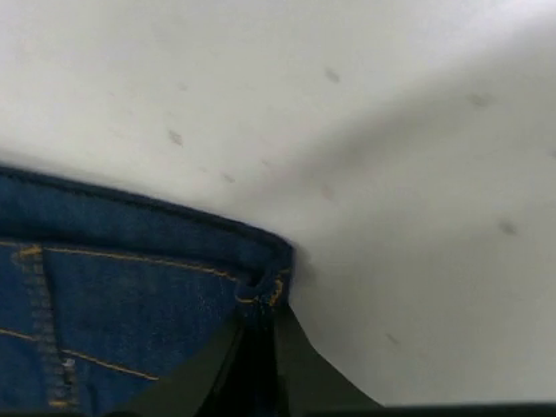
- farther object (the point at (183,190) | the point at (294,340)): the point at (183,190)
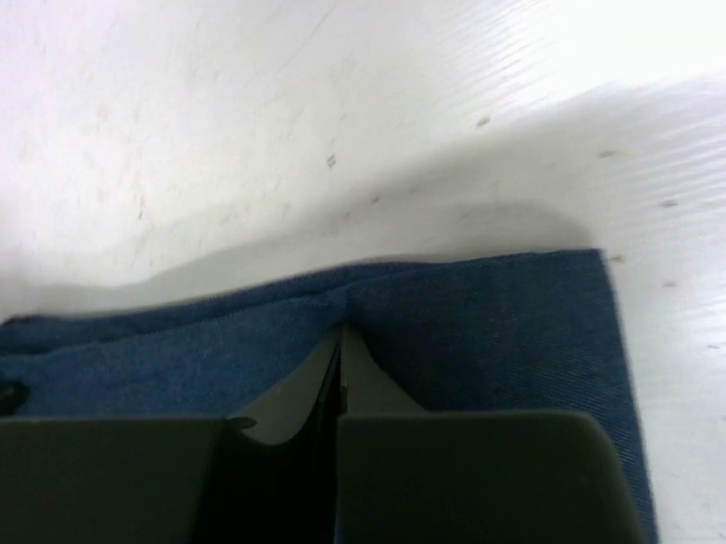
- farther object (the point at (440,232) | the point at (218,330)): the point at (218,330)
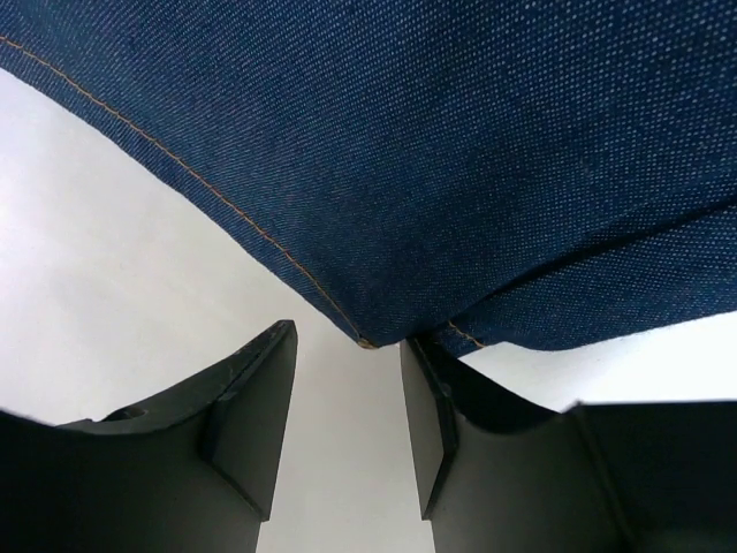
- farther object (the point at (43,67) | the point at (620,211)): the point at (43,67)
